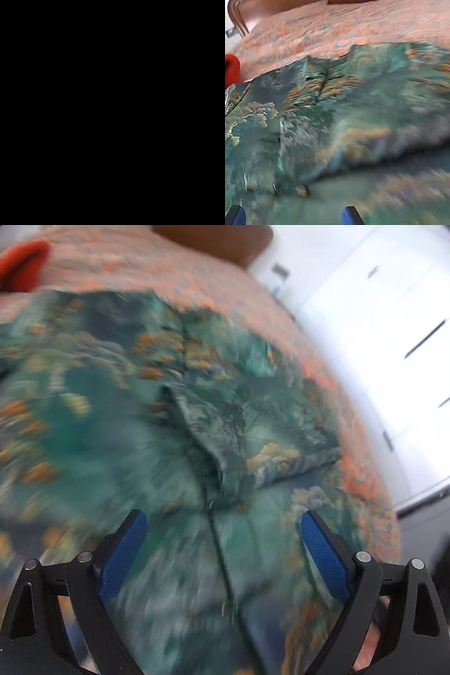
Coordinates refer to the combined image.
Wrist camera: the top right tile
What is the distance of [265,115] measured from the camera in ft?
1.28

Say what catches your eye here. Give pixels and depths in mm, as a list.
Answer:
- orange paisley bedspread [418,22]: 716 mm

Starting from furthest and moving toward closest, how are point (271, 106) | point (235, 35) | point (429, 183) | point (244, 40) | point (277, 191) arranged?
1. point (235, 35)
2. point (244, 40)
3. point (271, 106)
4. point (277, 191)
5. point (429, 183)

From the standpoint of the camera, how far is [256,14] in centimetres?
187.4

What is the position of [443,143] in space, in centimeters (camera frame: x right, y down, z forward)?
(11.4, 2.7, 20.6)

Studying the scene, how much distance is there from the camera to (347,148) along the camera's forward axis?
0.703 feet

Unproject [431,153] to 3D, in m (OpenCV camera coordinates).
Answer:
(0.099, 0.037, 0.204)

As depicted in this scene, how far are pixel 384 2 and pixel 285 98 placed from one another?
4.306 feet

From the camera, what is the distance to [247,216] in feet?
0.63

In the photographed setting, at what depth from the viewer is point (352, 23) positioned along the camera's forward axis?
101.6cm

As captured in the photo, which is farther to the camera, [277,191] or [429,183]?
[277,191]

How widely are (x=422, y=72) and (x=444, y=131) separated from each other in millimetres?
128

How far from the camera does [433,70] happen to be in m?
0.31

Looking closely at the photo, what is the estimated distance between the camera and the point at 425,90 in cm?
25.2

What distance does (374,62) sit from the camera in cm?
44.1

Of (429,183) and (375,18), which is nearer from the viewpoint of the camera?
(429,183)

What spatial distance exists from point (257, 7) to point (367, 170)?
2.12m

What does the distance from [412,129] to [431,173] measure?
4.7 centimetres
